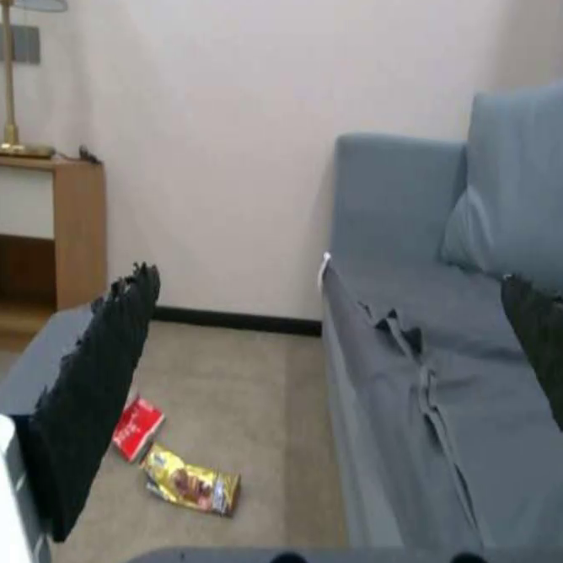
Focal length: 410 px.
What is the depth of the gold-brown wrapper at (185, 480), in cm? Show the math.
Physical size ≈ 20.2 cm
Endpoints: (142, 464), (236, 500)
Apparent size = √((236 - 142)² + (500 - 464)²) = 101 px
Depth = focal length × physical size / apparent size = 410 × 20.2 / 101 = 82.0 cm
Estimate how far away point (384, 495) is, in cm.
41.3
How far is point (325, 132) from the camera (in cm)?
149.2
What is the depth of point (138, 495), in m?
0.811
